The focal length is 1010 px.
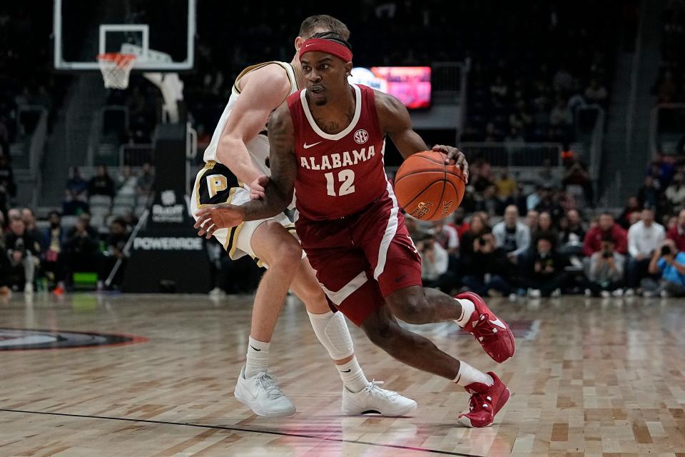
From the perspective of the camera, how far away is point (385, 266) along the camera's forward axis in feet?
14.1

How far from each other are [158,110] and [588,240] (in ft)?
23.0

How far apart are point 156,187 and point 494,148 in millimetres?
7773

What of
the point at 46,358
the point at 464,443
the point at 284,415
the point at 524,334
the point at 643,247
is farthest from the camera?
the point at 643,247

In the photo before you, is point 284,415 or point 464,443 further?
point 284,415

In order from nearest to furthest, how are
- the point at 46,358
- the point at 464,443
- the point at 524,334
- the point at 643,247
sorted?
1. the point at 464,443
2. the point at 46,358
3. the point at 524,334
4. the point at 643,247

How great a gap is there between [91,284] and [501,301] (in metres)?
6.90

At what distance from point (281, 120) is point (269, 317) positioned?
3.14 ft

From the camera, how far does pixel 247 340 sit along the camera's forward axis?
8281mm

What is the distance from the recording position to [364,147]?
4.35 metres

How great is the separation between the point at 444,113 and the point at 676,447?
20.6 m

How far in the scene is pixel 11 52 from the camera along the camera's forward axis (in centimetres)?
2498

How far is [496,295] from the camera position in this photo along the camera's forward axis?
15188 millimetres

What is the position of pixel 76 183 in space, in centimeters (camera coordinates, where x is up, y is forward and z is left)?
(90, 2012, 528)

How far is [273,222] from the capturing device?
475 centimetres

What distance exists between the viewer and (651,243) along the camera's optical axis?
14.8m

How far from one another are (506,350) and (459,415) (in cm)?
35

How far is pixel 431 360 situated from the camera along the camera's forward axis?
4344mm

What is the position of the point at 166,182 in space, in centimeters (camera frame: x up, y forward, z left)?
(71, 1570, 273)

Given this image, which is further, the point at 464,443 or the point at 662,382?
the point at 662,382

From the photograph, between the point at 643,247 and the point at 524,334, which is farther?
the point at 643,247

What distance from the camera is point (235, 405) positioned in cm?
488

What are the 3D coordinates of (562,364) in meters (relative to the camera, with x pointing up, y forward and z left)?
(-0.87, 6.52, -1.42)
